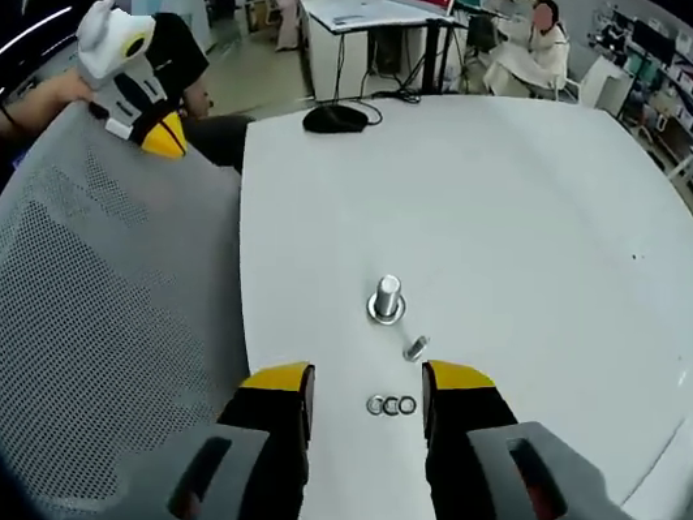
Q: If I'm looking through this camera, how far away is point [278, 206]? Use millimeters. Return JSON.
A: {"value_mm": 358}
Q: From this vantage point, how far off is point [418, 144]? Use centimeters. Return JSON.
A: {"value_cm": 41.5}
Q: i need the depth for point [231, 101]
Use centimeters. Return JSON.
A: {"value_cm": 241.4}
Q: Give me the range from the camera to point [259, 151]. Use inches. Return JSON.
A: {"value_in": 16.9}
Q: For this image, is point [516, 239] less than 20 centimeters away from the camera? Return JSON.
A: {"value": false}
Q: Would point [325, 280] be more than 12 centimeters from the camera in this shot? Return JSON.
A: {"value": true}
